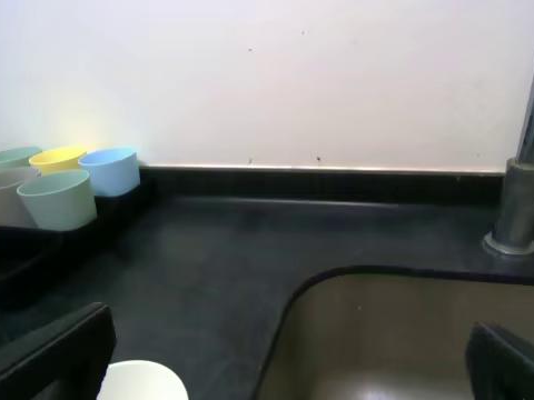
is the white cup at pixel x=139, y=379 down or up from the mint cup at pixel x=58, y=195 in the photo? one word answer Down
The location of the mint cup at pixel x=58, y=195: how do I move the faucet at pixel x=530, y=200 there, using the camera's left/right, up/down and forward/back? 48.7 centimeters left, 0.7 centimeters up, 5.3 centimeters forward
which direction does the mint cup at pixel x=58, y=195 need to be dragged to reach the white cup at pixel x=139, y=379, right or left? Right
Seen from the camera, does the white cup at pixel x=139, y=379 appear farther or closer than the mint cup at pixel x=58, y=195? Closer
